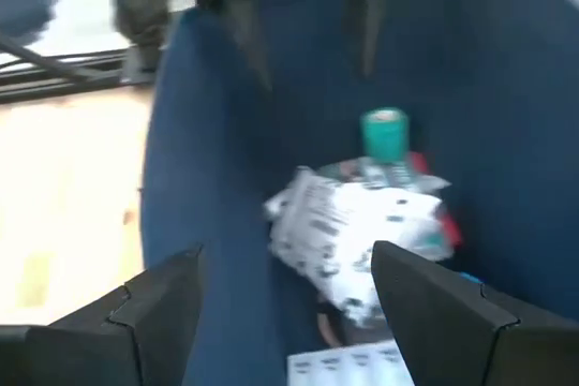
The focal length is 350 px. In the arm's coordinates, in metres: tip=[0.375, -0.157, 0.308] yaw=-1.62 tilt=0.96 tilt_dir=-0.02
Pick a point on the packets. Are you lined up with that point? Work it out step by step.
Packets: at (362, 241)
Going straight down, the gripper lands at: (279, 368)
Error right in the image ~ 0.075 m
Error up in the image ~ 0.092 m
Image right, in the arm's axes = (cos(yaw), sin(yaw)) = (cos(-1.62), sin(-1.62)) = (-0.049, -0.999)
Image up, in the arm's axes = (-sin(yaw), cos(yaw)) = (0.999, -0.049)
Move = error right * image right + error up * image up = 0.075 * (-0.049, -0.999) + 0.092 * (0.999, -0.049) = (0.088, -0.079) m
New position = tip + move = (0.375, -0.157) + (0.088, -0.079) = (0.463, -0.236) m
Distance to move = sqrt(0.088**2 + (-0.079)**2) = 0.118 m
Lined up (within 0.02 m)? 0.118 >= 0.02, so no
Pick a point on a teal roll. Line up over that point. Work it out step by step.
Teal roll: at (384, 133)
Going straight down, the gripper lands at: (279, 368)
Error right in the image ~ 0.135 m
Error up in the image ~ 0.258 m
Image right, in the arm's axes = (cos(yaw), sin(yaw)) = (cos(-1.62), sin(-1.62)) = (-0.049, -0.999)
Image up, in the arm's axes = (-sin(yaw), cos(yaw)) = (0.999, -0.049)
Move = error right * image right + error up * image up = 0.135 * (-0.049, -0.999) + 0.258 * (0.999, -0.049) = (0.251, -0.148) m
New position = tip + move = (0.375, -0.157) + (0.251, -0.148) = (0.626, -0.305) m
Distance to move = sqrt(0.251**2 + (-0.148)**2) = 0.291 m
Already lined up (within 0.02 m)? 0.291 >= 0.02, so no
